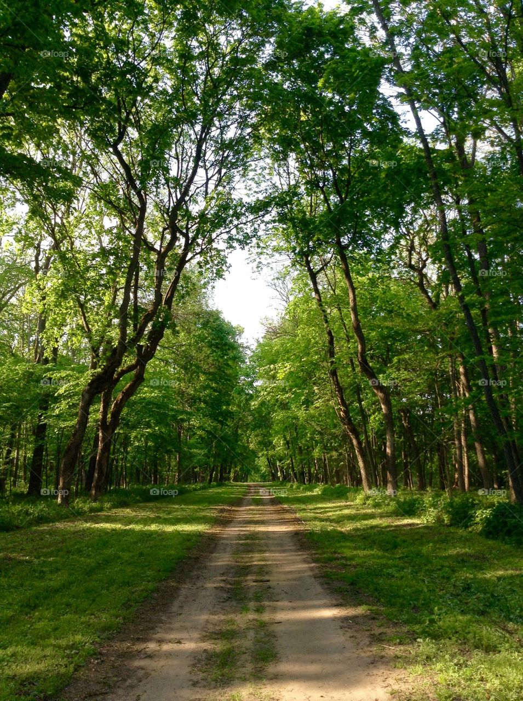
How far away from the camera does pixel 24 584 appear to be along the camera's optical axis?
7992 millimetres

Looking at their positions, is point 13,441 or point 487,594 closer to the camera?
point 487,594

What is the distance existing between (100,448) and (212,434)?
18959 millimetres

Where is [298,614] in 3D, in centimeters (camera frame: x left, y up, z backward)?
(-52, -375, -681)

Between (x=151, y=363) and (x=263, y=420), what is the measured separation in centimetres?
2593

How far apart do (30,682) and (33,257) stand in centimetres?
2654

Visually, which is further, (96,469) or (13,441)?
(13,441)

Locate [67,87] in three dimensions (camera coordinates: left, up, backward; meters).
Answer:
(5.19, 7.04, -12.82)

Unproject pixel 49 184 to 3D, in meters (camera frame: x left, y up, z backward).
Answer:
(5.63, 4.40, -12.74)

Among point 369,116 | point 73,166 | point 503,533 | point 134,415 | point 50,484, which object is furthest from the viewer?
point 50,484

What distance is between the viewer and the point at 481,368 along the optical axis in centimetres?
1268

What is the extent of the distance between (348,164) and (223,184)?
16.9 ft

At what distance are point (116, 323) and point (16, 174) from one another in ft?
33.2

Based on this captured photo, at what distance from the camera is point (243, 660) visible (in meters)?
5.28

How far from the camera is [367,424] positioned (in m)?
31.2

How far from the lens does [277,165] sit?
888 inches

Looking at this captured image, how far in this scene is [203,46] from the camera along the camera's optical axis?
56.0 feet

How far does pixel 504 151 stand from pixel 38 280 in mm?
17467

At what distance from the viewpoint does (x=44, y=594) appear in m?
7.46

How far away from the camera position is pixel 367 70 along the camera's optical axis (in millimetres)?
14609

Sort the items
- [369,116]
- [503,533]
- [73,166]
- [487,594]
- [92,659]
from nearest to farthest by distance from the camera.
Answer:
[92,659] → [487,594] → [503,533] → [369,116] → [73,166]

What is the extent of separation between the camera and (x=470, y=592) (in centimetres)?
750

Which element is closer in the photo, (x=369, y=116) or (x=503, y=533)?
(x=503, y=533)
